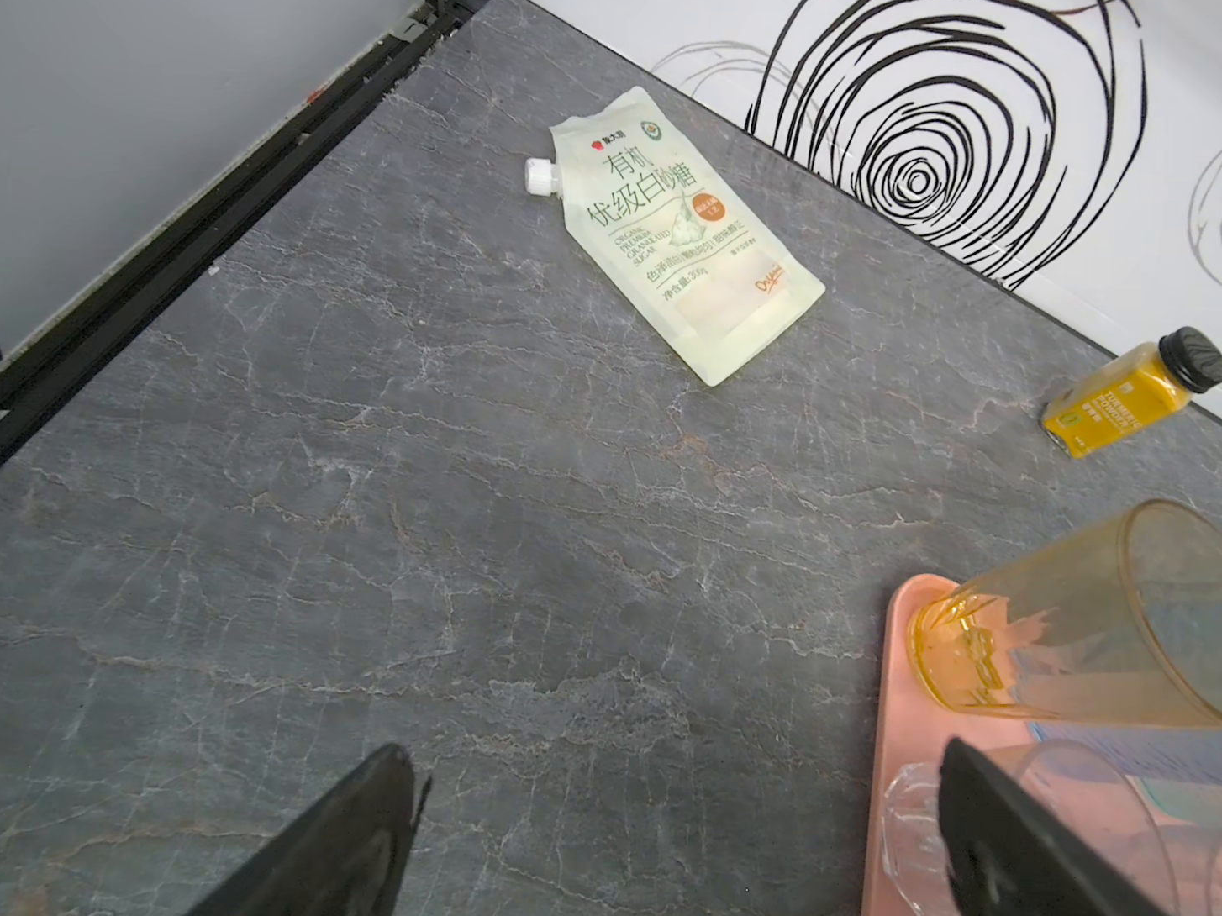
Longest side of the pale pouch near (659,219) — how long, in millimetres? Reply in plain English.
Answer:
The actual length of the pale pouch near (659,219) is close to 205 millimetres.
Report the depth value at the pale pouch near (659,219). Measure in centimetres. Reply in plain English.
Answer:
The camera sees the pale pouch near (659,219) at a depth of 38.7 centimetres.
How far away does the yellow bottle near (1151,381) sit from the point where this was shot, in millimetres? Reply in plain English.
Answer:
The camera sees the yellow bottle near (1151,381) at a depth of 389 millimetres.
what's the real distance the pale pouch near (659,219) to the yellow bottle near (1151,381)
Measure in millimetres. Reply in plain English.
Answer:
A straight line from the pale pouch near (659,219) to the yellow bottle near (1151,381) would be 355 millimetres long.
